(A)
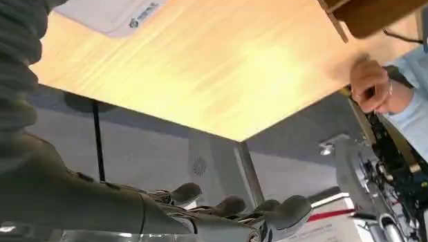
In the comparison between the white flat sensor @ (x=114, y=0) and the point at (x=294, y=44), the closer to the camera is the white flat sensor @ (x=114, y=0).
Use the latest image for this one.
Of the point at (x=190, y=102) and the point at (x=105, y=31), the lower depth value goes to the point at (x=105, y=31).
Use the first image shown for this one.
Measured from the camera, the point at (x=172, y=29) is 34.4 cm away.
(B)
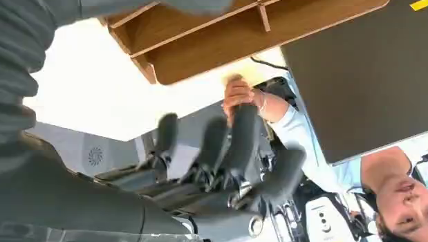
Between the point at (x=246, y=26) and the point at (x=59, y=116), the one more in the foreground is the point at (x=246, y=26).
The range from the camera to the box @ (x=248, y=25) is 23.8 cm.
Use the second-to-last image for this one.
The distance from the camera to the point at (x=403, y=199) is 176.5 cm.
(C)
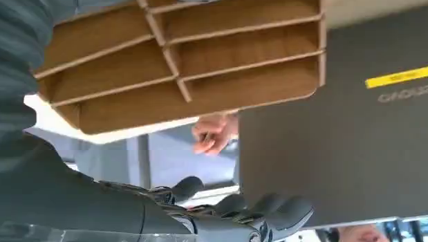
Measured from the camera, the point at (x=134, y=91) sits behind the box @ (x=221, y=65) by 4.4 cm.
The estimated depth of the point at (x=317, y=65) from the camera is 20.9 cm.
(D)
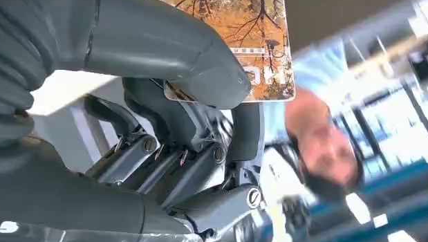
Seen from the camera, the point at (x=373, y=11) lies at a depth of 26.0 cm.
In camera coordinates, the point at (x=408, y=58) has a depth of 253.7 cm.
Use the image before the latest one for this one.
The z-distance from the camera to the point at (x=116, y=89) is 22.0 cm.
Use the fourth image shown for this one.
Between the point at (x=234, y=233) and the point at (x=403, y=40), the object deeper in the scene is the point at (x=234, y=233).
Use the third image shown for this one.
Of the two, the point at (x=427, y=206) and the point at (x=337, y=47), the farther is the point at (x=337, y=47).
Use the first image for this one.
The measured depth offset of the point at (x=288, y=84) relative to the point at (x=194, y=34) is 17.1 cm.
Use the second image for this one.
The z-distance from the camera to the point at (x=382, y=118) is 25.2 cm.
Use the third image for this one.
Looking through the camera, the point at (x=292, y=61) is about 22.0 cm away.
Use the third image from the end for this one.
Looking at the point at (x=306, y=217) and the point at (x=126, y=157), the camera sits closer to the point at (x=126, y=157).
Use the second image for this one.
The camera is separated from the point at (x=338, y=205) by 187.3 cm.
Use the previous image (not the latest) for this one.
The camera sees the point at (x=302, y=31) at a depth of 19.8 cm.
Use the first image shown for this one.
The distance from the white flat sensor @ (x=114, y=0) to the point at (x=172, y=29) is 8.5 cm.
